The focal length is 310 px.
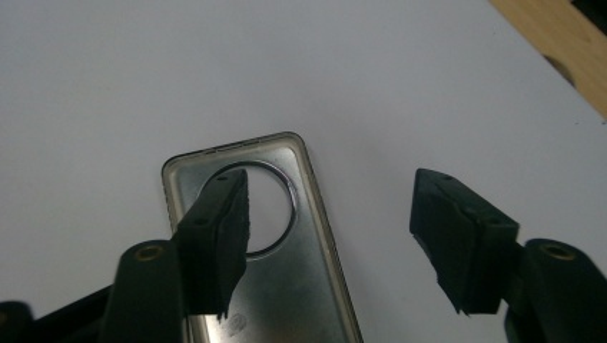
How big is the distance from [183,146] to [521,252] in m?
0.17

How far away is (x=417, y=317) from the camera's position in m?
0.17

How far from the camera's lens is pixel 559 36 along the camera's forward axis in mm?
267

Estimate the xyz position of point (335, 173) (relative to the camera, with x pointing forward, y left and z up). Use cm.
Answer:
(18.8, -2.0, -0.1)

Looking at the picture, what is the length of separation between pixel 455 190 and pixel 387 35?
172 mm

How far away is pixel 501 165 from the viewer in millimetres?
203

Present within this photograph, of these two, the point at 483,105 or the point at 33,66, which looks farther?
the point at 483,105

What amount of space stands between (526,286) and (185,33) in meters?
0.22

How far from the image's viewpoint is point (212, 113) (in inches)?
7.47

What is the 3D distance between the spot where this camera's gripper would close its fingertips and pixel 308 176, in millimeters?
73

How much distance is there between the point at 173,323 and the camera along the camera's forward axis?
0.165ft

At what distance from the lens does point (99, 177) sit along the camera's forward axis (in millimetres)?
172

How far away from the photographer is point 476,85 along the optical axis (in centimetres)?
21.9

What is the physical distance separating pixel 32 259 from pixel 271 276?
12.2cm

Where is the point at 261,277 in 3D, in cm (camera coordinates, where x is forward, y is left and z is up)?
(16.5, 2.2, -5.7)

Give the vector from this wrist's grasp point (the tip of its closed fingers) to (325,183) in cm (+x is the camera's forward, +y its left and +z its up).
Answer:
(7.3, -0.5, -0.1)

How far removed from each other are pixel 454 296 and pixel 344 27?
0.19 m

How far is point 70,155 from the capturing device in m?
0.17

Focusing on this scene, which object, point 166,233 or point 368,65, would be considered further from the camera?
point 368,65

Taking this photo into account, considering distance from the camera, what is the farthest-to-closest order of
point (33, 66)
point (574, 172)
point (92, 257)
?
point (574, 172)
point (33, 66)
point (92, 257)

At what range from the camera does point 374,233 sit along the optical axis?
0.18 m

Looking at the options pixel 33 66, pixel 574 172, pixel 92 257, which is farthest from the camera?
pixel 574 172

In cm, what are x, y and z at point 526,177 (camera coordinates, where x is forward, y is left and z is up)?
(20.3, -14.6, -0.4)

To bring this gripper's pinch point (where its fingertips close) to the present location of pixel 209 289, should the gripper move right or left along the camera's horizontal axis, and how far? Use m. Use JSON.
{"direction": "left", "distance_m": 0.030}

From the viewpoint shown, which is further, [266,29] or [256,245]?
[266,29]

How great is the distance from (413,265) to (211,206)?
13.9 centimetres

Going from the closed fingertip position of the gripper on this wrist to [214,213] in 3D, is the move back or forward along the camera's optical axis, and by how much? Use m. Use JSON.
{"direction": "back", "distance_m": 0.037}
